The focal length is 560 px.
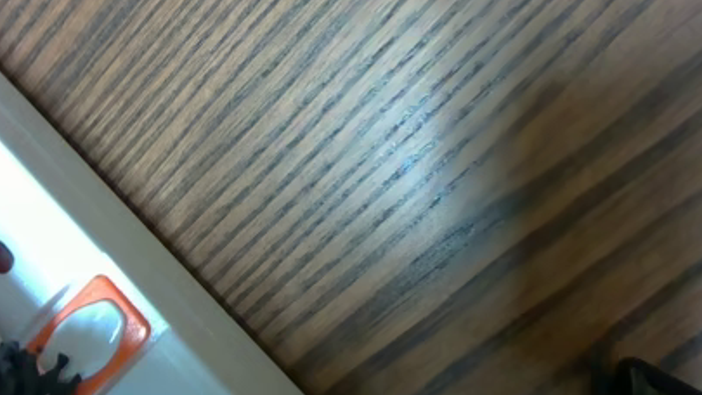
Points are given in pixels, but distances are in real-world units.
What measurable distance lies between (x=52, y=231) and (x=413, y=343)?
0.073m

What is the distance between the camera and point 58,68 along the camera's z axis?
0.416 feet

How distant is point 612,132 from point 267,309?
7.4 centimetres

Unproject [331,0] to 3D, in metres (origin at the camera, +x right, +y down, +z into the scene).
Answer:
(-0.004, -0.038, 0.108)

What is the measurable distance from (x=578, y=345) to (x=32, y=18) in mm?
136

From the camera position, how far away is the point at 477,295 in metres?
0.106

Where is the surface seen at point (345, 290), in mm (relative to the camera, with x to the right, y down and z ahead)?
(-1, 18, 113)

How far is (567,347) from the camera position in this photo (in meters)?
0.103

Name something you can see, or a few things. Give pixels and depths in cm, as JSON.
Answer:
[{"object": "red switch", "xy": [85, 336], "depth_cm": 10.3}]

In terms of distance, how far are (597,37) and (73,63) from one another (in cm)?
11.0

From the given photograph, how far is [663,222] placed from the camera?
3.82 inches

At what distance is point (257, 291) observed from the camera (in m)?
0.118

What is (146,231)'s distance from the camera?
121 millimetres

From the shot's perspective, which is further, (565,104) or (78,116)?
(78,116)

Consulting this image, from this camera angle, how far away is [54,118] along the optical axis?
0.128 metres

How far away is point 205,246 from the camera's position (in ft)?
0.395
